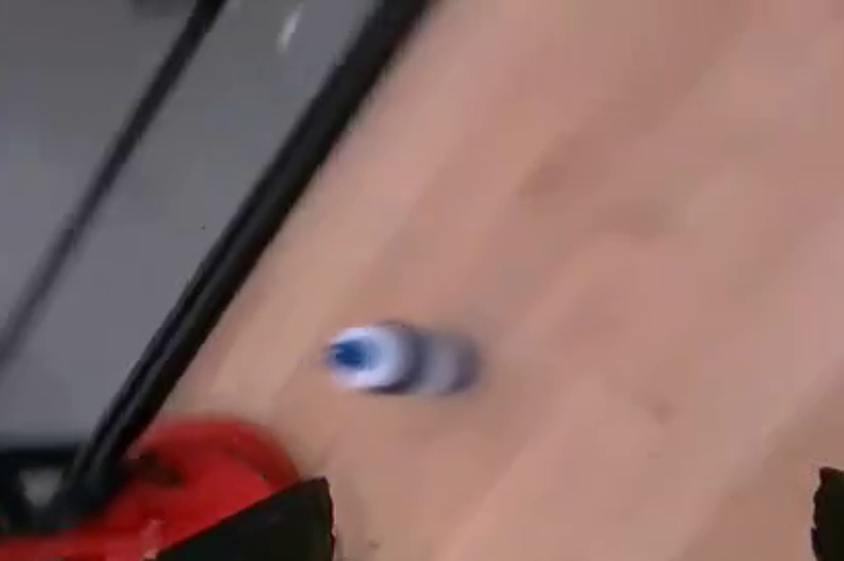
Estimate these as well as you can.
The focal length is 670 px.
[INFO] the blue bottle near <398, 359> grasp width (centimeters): 3
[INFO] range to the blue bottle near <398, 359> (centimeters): 31
